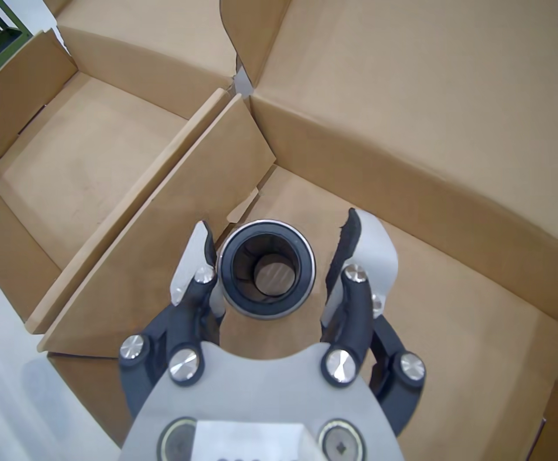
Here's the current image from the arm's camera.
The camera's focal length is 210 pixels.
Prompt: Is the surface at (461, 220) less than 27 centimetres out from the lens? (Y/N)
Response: Y.

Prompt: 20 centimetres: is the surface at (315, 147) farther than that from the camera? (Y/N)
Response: N.

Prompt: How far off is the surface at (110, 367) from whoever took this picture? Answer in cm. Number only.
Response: 13.2

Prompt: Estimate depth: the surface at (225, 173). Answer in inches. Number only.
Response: 6.2

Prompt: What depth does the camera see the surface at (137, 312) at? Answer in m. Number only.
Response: 0.148

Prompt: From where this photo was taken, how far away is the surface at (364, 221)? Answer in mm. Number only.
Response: 99

